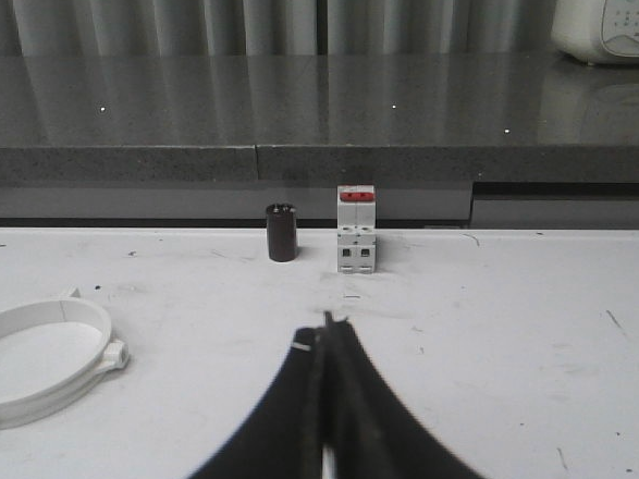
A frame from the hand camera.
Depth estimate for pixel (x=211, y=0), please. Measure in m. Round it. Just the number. 1.09
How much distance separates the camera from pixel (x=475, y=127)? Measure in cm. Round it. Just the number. 60
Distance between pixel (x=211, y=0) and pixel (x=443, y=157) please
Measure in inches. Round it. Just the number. 30
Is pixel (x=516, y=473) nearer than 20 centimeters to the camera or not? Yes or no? No.
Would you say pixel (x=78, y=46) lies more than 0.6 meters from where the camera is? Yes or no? Yes.
